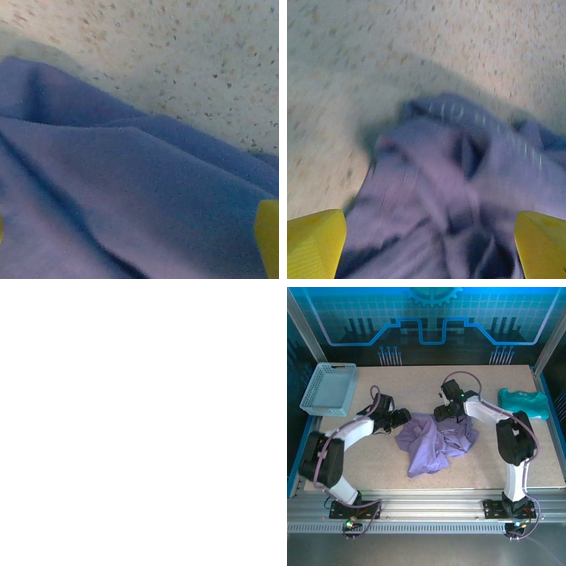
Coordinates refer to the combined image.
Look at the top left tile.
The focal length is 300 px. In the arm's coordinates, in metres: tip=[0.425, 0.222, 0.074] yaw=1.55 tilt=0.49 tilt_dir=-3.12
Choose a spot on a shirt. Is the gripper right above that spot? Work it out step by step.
Shirt: pixel (129, 185)
Where the gripper would land: (127, 202)
Gap right in the image ≈ 0.001 m
Gap up in the image ≈ 0.005 m
Image right, in the arm's axes = (cos(yaw), sin(yaw)) = (cos(1.55), sin(1.55)) = (0.021, 1.000)
Image up, in the arm's axes = (-sin(yaw), cos(yaw)) = (-1.000, 0.021)
Move = gap right × image right + gap up × image up = 0.001 × (0.021, 1.000) + 0.005 × (-1.000, 0.021) = (-0.005, 0.001) m
Goal = tip + move = (0.425, 0.222) + (-0.005, 0.001) = (0.420, 0.223) m
Length of the move = √((-0.005)² + 0.001²) = 0.005 m
Lined up (within 0.02 m)? 0.005 < 0.02, so yes
